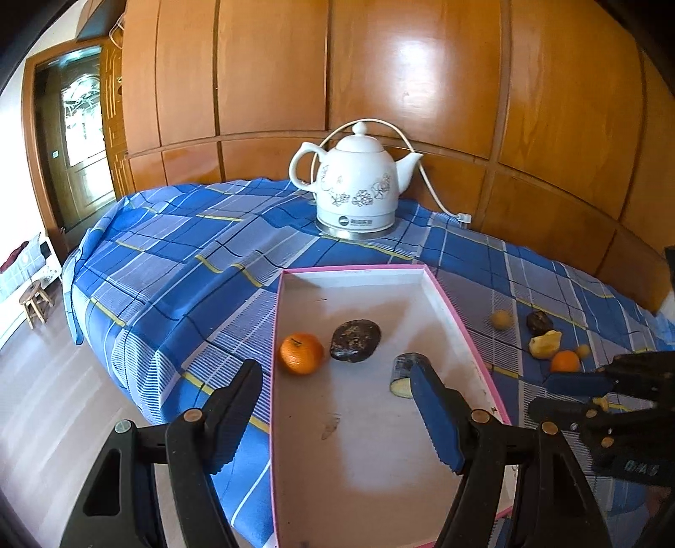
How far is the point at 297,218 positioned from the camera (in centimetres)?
49.8

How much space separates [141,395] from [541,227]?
77.8cm

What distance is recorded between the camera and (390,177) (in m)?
0.395

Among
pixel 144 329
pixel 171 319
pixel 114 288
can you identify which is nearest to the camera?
pixel 144 329

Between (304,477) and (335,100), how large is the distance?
2.206 ft

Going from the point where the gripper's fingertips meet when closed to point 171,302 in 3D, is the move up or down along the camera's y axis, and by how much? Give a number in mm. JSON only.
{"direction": "up", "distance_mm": 23}

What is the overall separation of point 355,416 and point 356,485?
0.062m

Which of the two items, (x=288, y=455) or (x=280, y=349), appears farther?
(x=280, y=349)

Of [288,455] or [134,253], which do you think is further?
[134,253]

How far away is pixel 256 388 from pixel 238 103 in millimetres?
783

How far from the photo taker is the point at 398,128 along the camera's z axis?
0.472 m

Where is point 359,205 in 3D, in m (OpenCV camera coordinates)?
(0.039, -0.143, 0.403)

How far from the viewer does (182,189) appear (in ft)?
2.249

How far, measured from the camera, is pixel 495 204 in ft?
1.573

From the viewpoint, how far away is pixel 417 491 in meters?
0.150

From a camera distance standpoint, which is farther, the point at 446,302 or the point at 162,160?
the point at 162,160

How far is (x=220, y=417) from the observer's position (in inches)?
2.84

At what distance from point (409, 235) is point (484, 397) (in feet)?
1.097

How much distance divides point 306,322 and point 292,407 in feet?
0.340

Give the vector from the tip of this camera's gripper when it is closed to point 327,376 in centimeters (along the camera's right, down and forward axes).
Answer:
(-0.7, 4.2, 10.4)

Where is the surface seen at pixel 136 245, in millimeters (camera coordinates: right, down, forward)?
(-442, -108, 445)

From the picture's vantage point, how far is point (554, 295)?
35.0 centimetres

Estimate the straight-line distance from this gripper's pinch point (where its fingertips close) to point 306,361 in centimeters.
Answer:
9.2

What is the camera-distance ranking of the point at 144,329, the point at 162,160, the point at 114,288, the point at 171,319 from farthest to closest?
1. the point at 162,160
2. the point at 114,288
3. the point at 171,319
4. the point at 144,329

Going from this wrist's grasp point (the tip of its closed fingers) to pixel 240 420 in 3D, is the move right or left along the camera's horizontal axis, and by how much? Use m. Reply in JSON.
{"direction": "left", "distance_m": 0.034}

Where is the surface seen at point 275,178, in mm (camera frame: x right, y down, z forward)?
(-174, -333, 684)

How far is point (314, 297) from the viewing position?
0.319 m
